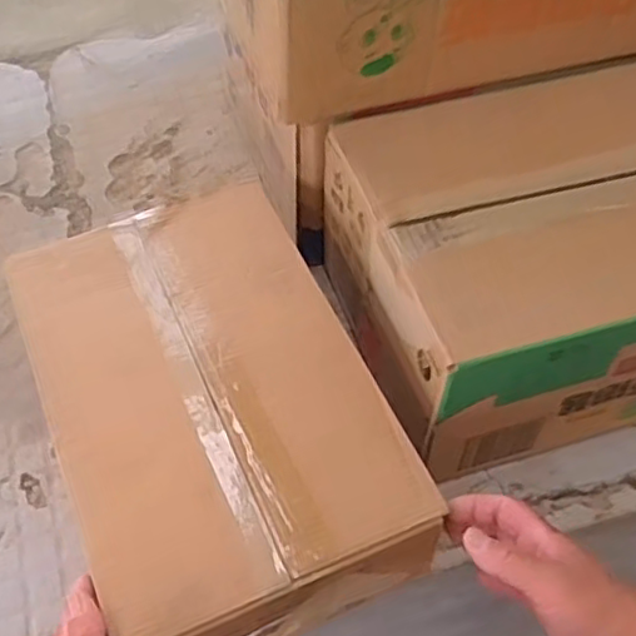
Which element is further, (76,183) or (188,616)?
(76,183)

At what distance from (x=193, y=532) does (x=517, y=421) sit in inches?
9.93

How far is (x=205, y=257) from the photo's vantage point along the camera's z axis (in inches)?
23.96

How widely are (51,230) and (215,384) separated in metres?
0.342

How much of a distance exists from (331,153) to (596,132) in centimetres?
22.7

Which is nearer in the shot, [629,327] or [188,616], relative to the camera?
[188,616]

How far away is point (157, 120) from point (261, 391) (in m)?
0.480

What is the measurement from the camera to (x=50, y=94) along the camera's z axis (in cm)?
91.6

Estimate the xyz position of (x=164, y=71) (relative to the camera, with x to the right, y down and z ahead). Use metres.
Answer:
(-0.188, -0.299, 0.954)

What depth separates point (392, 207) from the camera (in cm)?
56.6

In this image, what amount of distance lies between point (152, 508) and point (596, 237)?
374 mm

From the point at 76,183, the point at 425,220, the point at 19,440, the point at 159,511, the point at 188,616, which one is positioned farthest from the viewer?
the point at 76,183

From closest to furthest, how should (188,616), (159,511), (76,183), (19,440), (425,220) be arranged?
(188,616) < (159,511) < (425,220) < (19,440) < (76,183)

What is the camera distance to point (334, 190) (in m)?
0.643

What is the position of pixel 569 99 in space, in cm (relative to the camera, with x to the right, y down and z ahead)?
(21.3, -18.5, 67.2)

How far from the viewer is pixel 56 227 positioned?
0.785 m

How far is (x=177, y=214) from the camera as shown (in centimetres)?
63.4

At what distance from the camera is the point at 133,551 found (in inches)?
18.43

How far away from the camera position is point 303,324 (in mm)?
567

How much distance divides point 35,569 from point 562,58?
1.928 ft

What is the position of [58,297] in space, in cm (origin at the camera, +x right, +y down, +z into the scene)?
(-19.7, -1.5, 58.2)

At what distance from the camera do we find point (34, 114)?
0.892 meters

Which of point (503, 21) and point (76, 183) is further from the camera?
point (76, 183)
